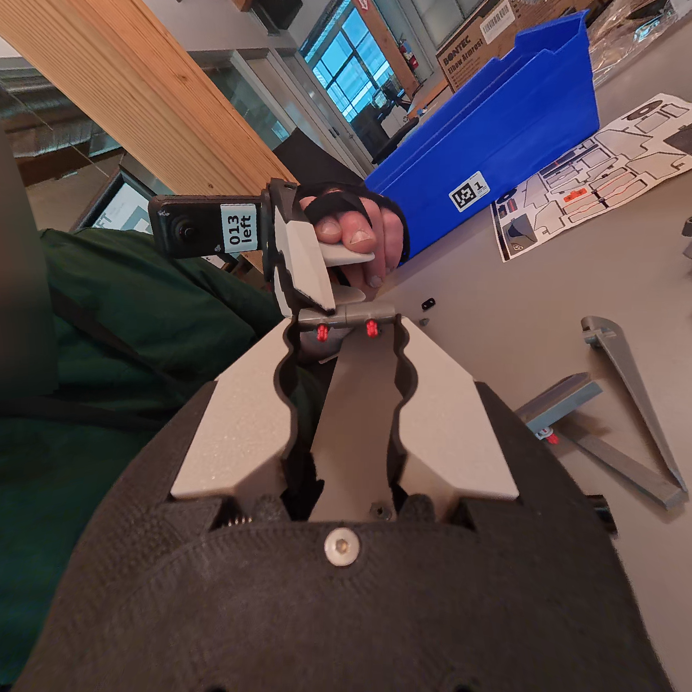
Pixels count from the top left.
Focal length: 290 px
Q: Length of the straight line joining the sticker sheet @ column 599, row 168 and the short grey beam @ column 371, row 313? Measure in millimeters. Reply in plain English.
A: Straight-line distance, the sticker sheet @ column 599, row 168 to the short grey beam @ column 371, row 313: 297 millimeters.
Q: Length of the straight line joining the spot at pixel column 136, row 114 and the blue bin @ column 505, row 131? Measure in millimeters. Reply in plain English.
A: Straight-line distance, the spot at pixel column 136, row 114 to the blue bin @ column 505, row 131: 662 millimeters.
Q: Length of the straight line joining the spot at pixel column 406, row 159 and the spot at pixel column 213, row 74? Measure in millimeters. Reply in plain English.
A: Straight-line distance, the spot at pixel column 406, row 159 to the spot at pixel column 213, row 74: 4210 millimeters.
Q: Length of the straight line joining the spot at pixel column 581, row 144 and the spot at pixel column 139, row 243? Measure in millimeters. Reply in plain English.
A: Straight-line distance, the spot at pixel column 581, row 144 to the spot at pixel column 139, row 243: 512 millimeters.
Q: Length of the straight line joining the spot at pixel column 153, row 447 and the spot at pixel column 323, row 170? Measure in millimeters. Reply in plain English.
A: Straight-line distance, the spot at pixel column 153, row 447 to the spot at pixel column 323, row 170: 1412 millimeters.
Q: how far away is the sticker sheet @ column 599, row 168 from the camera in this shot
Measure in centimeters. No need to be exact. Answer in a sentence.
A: The estimated depth of the sticker sheet @ column 599, row 168 from the camera is 27 centimeters.
